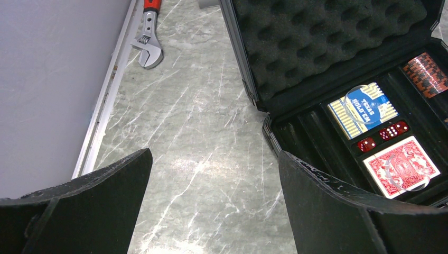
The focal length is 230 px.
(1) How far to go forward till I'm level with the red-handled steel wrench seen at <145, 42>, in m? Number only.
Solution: 0.331
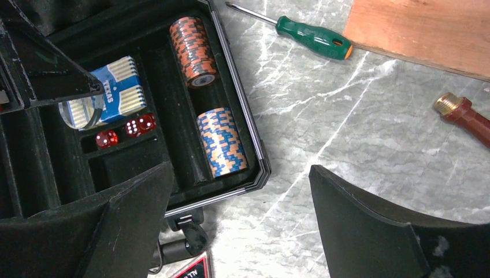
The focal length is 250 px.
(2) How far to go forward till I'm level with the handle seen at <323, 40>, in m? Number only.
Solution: 0.169
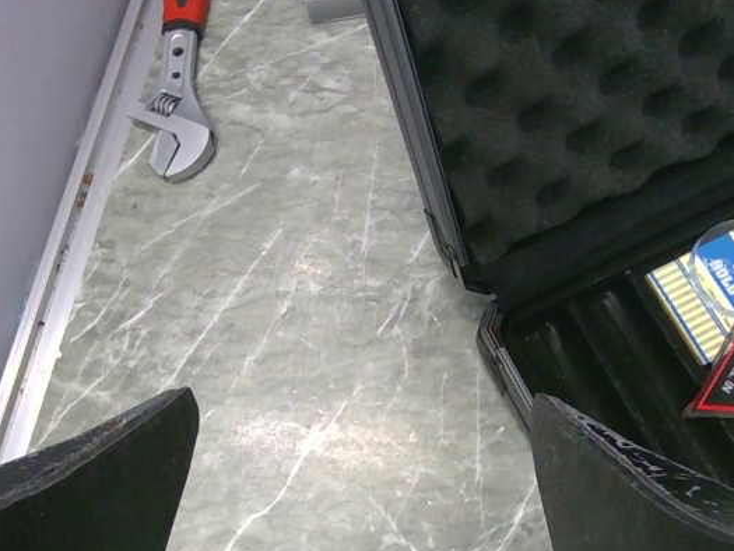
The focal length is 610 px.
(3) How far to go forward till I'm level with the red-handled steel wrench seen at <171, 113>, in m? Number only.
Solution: 0.328
